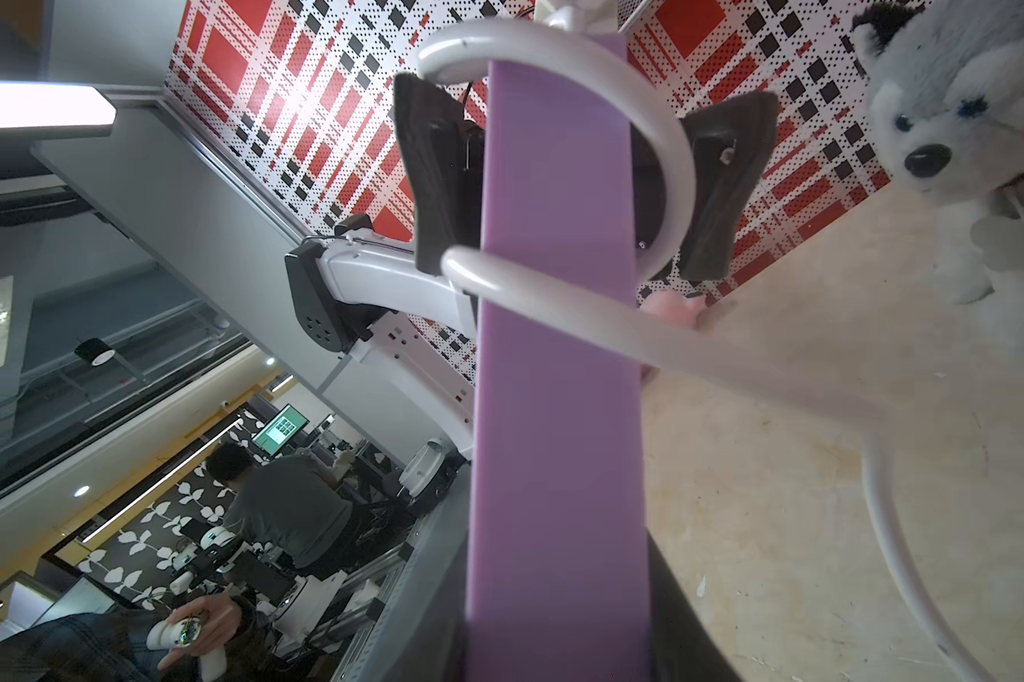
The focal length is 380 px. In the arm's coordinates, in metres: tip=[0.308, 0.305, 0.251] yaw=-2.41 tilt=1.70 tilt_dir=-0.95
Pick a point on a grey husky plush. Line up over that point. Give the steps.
Grey husky plush: pixel (981, 69)
Where the gripper would land: below the picture
Error right in the picture ≈ 0.261 m
Error up in the picture ≈ 0.154 m
Picture right, in the arm's axes = (cos(yaw), sin(yaw)) = (cos(-2.41), sin(-2.41)) = (-0.744, -0.668)
Picture up, in the arm's axes = (-sin(yaw), cos(yaw)) = (0.668, -0.744)
Move = error right × picture right + error up × picture up = 0.261 × (-0.744, -0.668) + 0.154 × (0.668, -0.744) = (-0.091, -0.289) m
Target = tip + move = (0.308, 0.305) + (-0.091, -0.289) = (0.217, 0.016) m
Distance to move = √((-0.091)² + (-0.289)²) = 0.303 m
Lined up before the move (within 0.02 m)? 0.303 ≥ 0.02, so no
